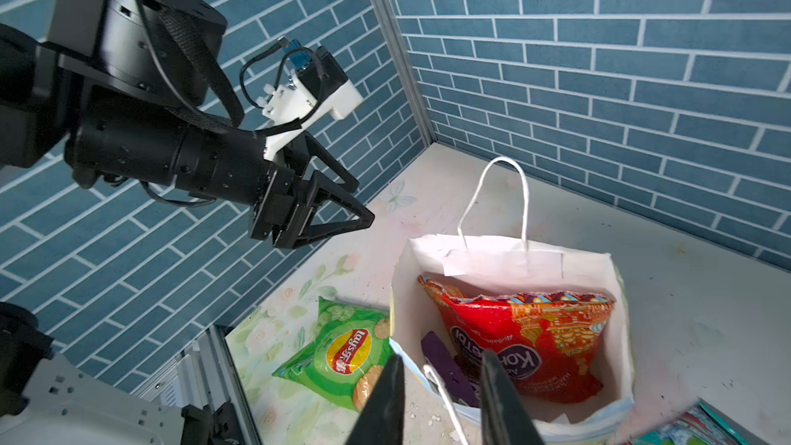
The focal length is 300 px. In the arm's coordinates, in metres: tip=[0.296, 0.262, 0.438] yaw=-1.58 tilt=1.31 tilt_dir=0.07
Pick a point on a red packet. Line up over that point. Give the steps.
Red packet: at (522, 341)
Going straight down, the gripper lands: below the picture
Offset right in the picture ≈ 0.026 m
Offset up in the picture ≈ 0.117 m
Picture right, in the arm's axes = (cos(yaw), sin(yaw)) = (cos(-1.58), sin(-1.58)) = (-0.009, -1.000)
Picture up, in the arm's axes = (-sin(yaw), cos(yaw)) = (1.000, -0.009)
Move = offset right · picture right + offset up · picture up = 0.026 · (-0.009, -1.000) + 0.117 · (1.000, -0.009) = (0.117, -0.027) m
New position = tip + move = (0.296, 0.262) + (0.117, -0.027) = (0.413, 0.235) m
Length of the move = √(0.117² + (-0.027)²) = 0.120 m
Lined up to begin with (within 0.02 m)? 0.120 ≥ 0.02, so no
